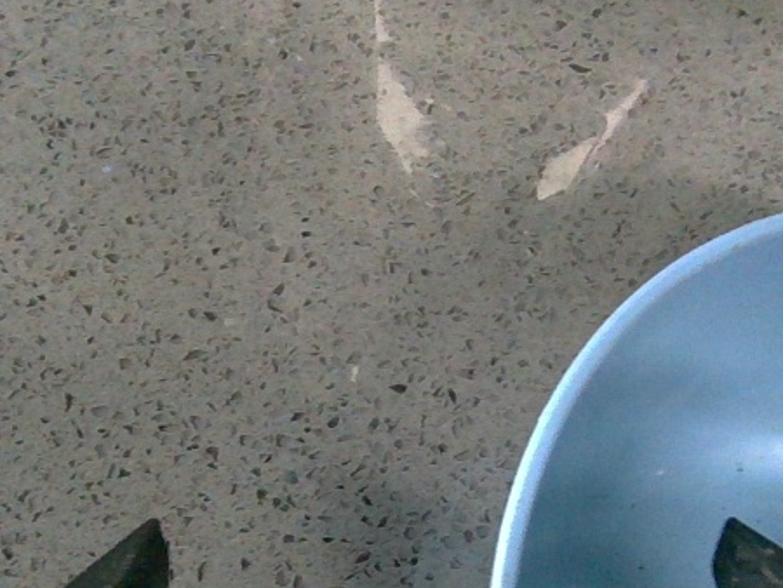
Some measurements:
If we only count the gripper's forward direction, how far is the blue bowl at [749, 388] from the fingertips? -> 4.2 cm forward.
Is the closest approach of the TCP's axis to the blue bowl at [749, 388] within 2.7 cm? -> No.
